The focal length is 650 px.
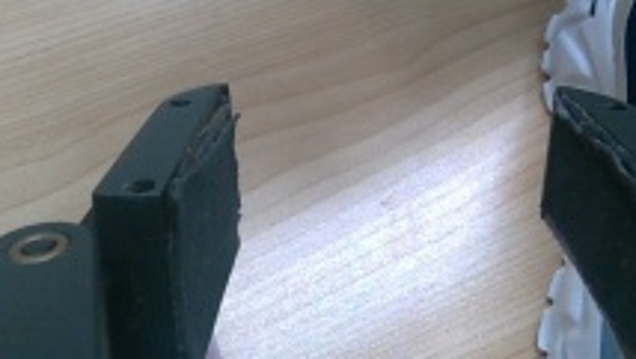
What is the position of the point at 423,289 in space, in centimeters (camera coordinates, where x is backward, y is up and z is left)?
(-20.6, -3.5, -3.4)

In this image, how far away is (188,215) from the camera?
0.272ft

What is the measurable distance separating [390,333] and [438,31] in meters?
0.126

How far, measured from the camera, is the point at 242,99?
0.762 feet

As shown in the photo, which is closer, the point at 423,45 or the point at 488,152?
the point at 488,152

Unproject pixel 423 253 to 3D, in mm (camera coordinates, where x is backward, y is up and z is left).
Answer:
(-211, -24, -35)

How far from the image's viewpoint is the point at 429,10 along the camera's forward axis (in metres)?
0.264

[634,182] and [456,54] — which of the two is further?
[456,54]

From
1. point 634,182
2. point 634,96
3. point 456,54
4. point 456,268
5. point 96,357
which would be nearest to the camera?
point 96,357

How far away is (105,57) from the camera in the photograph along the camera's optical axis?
23.5 centimetres

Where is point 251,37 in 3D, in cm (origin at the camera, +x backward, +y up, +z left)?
(-24.6, 5.5, 2.5)

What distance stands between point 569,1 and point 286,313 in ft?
0.563

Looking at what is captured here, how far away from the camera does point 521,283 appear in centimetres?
21.0

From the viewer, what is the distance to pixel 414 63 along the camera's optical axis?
0.249m

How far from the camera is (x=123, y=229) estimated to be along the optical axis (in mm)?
78

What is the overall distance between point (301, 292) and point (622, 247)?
5.01 inches

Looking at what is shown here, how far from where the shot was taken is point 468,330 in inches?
7.90

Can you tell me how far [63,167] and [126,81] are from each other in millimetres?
39

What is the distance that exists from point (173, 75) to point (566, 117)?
16.4cm

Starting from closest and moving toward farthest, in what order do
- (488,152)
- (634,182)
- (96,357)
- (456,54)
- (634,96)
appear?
1. (96,357)
2. (634,182)
3. (634,96)
4. (488,152)
5. (456,54)

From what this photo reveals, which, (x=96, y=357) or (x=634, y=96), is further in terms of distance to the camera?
(x=634, y=96)

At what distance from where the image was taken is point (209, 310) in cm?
9.3

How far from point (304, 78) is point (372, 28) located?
0.039m
